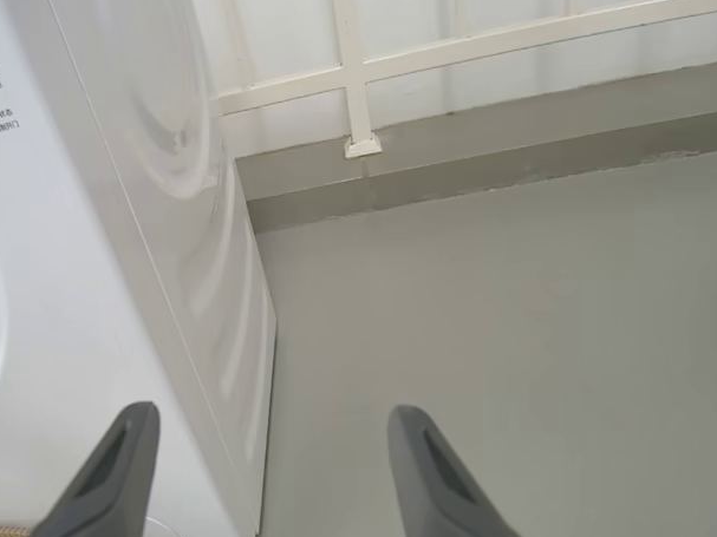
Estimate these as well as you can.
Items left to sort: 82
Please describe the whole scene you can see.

I'm looking down at a plain grey floor with a large glossy white appliance-like body on the left. A raised grey ledge runs along the far side of the floor, with a white railing above it. Two grey gripper fingers show at the bottom of the view.

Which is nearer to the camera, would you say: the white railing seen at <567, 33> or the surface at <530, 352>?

the surface at <530, 352>

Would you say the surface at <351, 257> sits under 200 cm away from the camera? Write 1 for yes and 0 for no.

1

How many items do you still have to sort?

82 items

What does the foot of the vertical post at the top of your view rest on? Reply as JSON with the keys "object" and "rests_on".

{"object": "foot of the vertical post", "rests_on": "raised grey ledge"}

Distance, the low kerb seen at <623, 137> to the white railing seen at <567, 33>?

~19.6 cm

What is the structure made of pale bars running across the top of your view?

A white railing

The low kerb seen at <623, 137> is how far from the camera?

~108.3 cm

